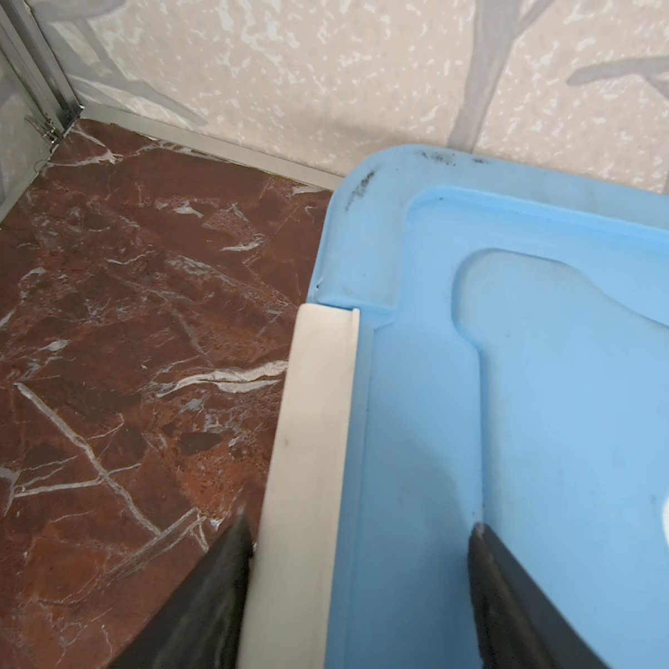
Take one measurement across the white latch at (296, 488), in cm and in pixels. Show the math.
True span ≈ 1.8 cm
Edges: (266, 485), (341, 494)
Span in the image = √((341 − 266)² + (494 − 485)²) = 76 px
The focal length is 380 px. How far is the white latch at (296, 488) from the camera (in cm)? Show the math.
Depth = focal length × true span ÷ span in the image = 380 × 1.8 ÷ 76 = 9.0 cm
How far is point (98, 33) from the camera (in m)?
0.322
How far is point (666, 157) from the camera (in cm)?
31.3
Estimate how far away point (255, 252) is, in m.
0.325
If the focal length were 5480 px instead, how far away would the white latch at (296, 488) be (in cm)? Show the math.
Depth = focal length × true span ÷ span in the image = 5480 × 1.8 ÷ 76 = 129.8 cm
